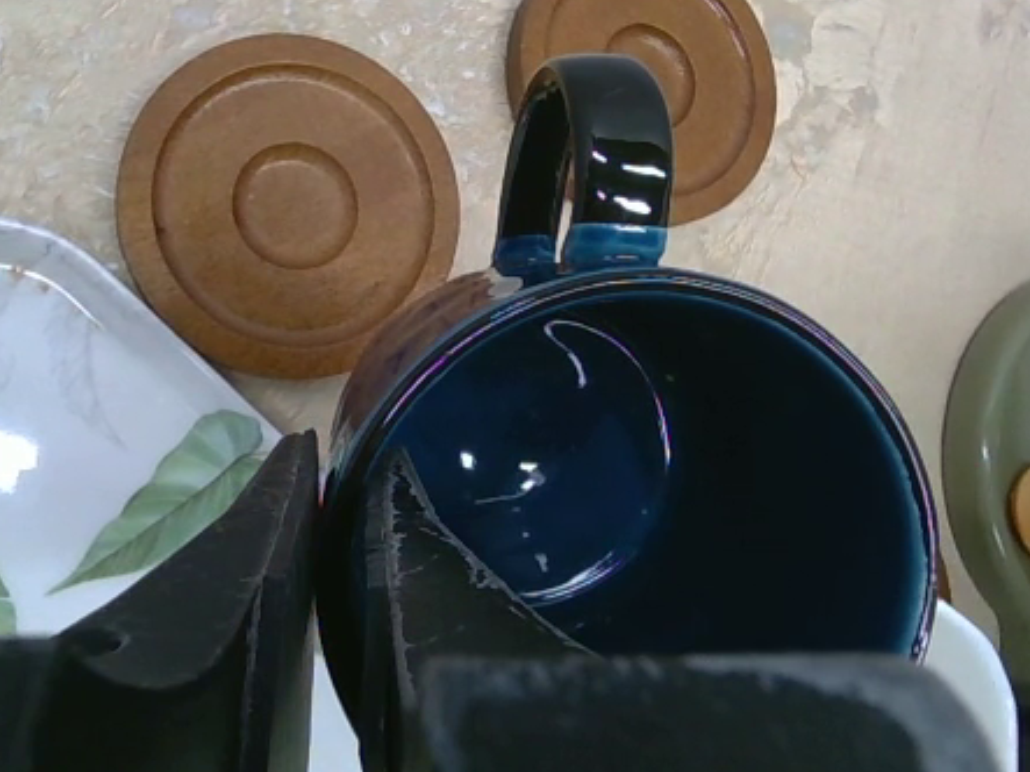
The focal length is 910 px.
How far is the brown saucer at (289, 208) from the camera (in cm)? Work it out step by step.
Actual size ≈ 10.8 cm
Opposite edges: (161, 315), (403, 84)
Apparent size = sqrt((403 - 161)^2 + (315 - 84)^2) = 335 px
Depth = focal length * actual size / apparent size = 910 * 10.8 / 335 = 29.3 cm
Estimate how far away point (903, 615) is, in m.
0.13
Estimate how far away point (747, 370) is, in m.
0.15
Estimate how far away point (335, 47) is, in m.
0.29
